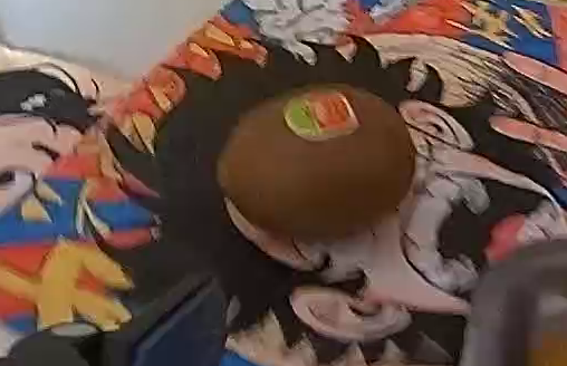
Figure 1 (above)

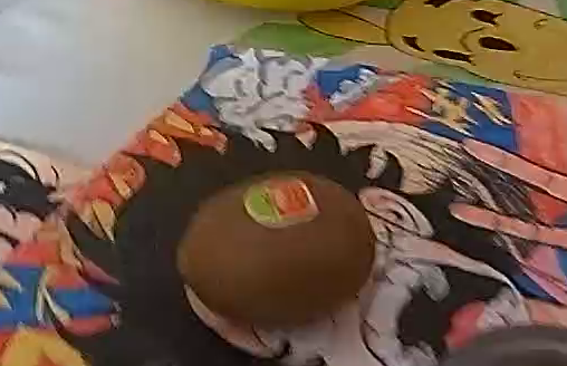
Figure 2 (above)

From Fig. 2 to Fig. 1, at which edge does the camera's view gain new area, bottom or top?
bottom
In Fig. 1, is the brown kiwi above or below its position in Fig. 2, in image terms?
above
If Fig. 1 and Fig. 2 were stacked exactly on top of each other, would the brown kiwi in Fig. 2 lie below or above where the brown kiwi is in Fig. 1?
below
